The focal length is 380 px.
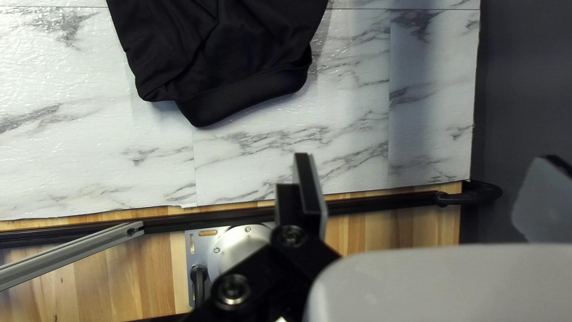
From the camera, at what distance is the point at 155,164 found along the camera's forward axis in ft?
1.73

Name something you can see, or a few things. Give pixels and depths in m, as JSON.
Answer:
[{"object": "wooden strip", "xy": [94, 283], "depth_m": 0.533}, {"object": "metal brace", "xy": [29, 269], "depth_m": 0.393}, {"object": "black rail", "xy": [210, 219], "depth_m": 0.553}]

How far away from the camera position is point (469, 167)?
26.38 inches

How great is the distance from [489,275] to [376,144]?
0.55 metres

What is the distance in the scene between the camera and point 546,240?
0.14 metres

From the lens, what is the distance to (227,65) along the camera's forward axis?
0.51 metres

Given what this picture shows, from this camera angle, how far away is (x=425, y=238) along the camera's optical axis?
0.67 meters

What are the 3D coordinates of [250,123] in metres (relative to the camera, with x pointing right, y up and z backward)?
(-0.052, 0.055, -0.554)

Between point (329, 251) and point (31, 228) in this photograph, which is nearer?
point (329, 251)

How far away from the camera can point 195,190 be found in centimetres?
54.7

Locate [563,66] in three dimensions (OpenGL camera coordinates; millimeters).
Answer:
(378, 129, -550)

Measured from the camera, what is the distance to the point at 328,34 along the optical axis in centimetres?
56.6

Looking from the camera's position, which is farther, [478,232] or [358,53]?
[478,232]

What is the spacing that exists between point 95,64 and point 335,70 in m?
0.34

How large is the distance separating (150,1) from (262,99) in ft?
0.63

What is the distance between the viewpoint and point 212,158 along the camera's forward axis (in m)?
0.55

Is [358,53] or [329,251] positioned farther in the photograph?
[358,53]
